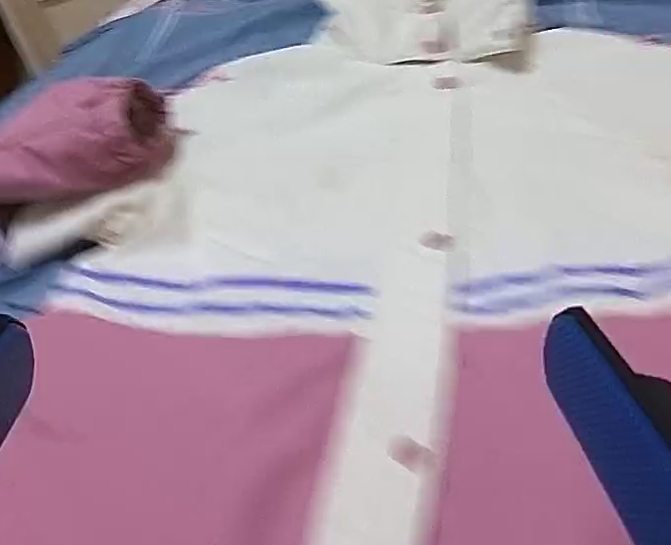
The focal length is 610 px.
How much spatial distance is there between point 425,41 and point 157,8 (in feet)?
1.68

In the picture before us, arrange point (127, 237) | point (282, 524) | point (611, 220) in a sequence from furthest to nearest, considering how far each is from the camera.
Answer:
1. point (127, 237)
2. point (611, 220)
3. point (282, 524)

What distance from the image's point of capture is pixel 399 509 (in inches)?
11.29

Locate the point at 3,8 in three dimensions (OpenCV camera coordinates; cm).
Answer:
(-83.3, -62.8, 126.2)

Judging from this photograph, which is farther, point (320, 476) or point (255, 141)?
point (255, 141)

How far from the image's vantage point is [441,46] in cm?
55.6

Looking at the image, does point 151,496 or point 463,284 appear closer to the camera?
point 151,496

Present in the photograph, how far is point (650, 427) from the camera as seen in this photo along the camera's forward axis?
3.10 inches

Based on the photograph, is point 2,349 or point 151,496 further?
point 151,496

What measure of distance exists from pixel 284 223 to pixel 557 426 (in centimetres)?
25.6

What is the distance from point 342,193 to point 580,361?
38.0 centimetres

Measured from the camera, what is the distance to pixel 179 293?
1.425 feet

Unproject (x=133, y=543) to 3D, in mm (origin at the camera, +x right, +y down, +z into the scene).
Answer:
(-101, 148, 291)

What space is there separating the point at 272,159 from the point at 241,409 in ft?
0.79

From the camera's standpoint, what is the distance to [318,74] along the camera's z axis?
56.9 centimetres

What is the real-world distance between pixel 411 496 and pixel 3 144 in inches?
15.92

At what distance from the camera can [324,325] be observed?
0.39m

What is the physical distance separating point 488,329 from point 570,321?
25.1 cm

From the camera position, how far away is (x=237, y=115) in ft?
1.81

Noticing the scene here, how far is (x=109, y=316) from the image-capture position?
0.42 meters

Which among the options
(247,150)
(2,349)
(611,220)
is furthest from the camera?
(247,150)

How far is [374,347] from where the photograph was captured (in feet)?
1.21

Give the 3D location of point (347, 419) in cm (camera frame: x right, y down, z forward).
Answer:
(0.7, 8.2, 33.5)
